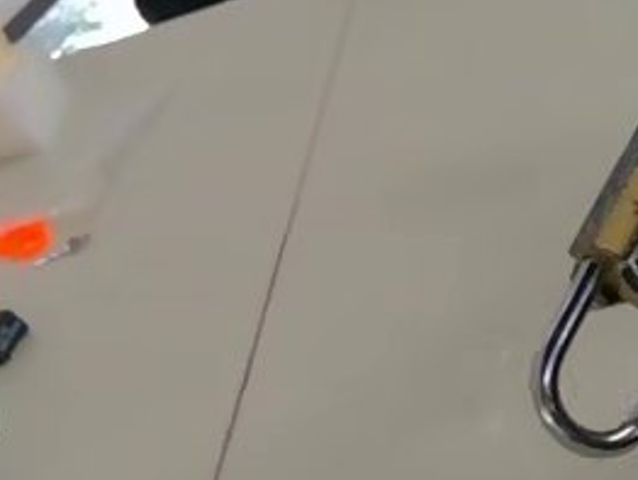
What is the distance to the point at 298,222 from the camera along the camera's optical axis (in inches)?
17.29

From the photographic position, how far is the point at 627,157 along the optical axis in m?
0.123

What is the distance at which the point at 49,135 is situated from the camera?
0.637 meters

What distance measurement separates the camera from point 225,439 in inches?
13.09

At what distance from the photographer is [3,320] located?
431 millimetres

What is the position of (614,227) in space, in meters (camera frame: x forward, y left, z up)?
(0.117, -0.034, 0.001)

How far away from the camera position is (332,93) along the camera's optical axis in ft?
1.770

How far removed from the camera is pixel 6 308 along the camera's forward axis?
46.7 cm

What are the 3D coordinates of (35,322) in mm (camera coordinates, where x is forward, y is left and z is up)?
(448, 135, -39)

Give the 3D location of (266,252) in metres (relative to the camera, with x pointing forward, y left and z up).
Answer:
(0.429, 0.024, -0.006)

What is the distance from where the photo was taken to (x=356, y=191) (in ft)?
1.454

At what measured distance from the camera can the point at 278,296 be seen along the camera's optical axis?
39.6cm
